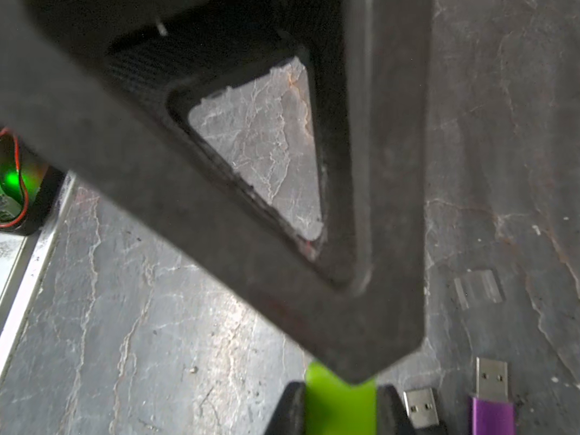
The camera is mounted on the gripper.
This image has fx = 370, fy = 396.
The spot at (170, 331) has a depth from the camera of 19.8cm.
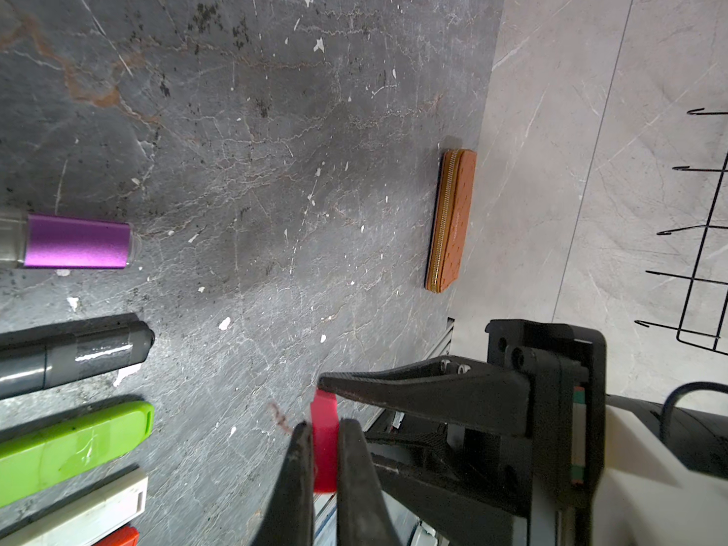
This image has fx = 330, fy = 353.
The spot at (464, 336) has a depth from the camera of 78.8cm.
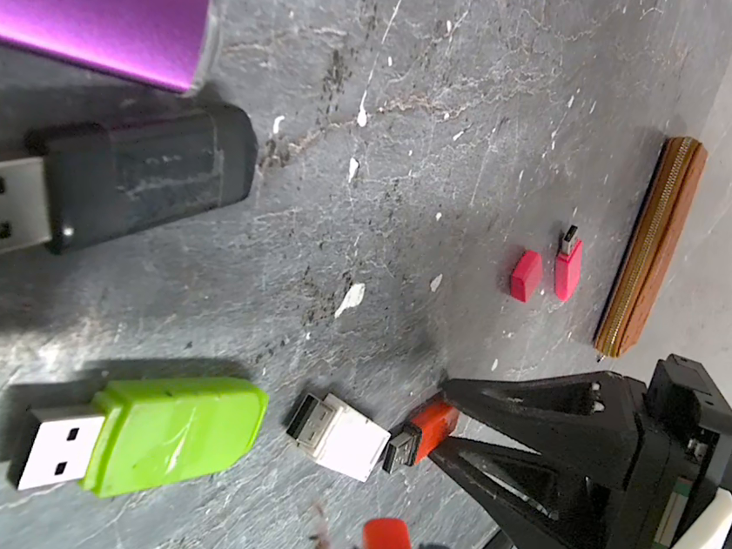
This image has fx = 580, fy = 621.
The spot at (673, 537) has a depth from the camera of 20.3cm.
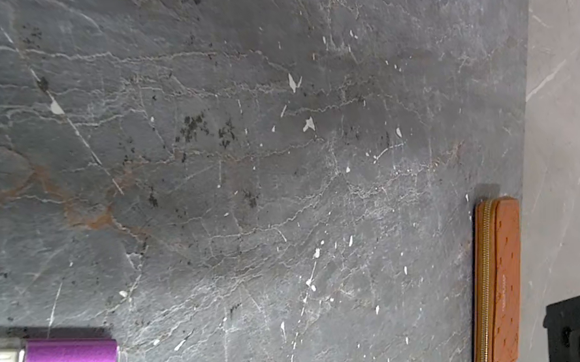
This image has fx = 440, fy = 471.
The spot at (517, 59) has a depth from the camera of 61.7cm.
